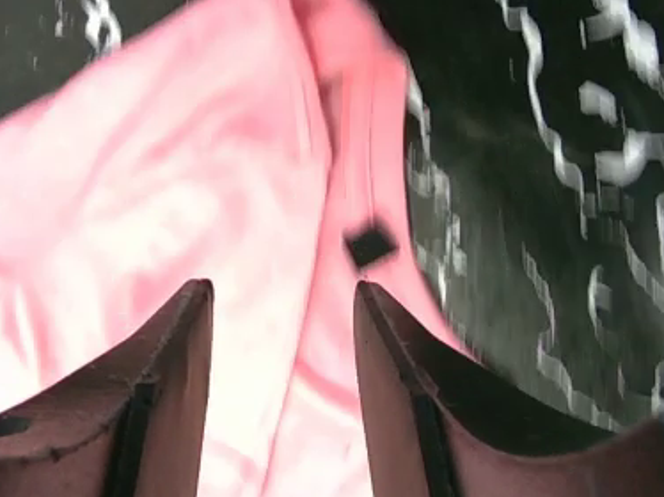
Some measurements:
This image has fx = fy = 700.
Input: Quick one: depth of the spot at (512,148)?
Output: 23.7 centimeters.
Input: What distance is the small dark label near (370,245) from the camera at?
Output: Its depth is about 26.4 centimeters.
Input: the depth at the spot at (322,47)?
Output: The depth is 23.7 centimeters.
Input: What depth does the camera see the spot at (574,297) at?
Output: The camera is 25.0 centimeters from the spot at (574,297).
Input: What's the straight distance from the spot at (141,457) over to the small dark label near (370,245)?
Output: 19.1 centimeters
Input: What's the distance to the spot at (141,457) from the camera position?
Output: About 7.9 centimeters.
Input: Tell me the distance from the viewpoint to the spot at (272,123).
Output: That's 25.6 centimeters.
Input: What's the distance between the spot at (322,47) and the spot at (272,123)?
Output: approx 3.5 centimeters
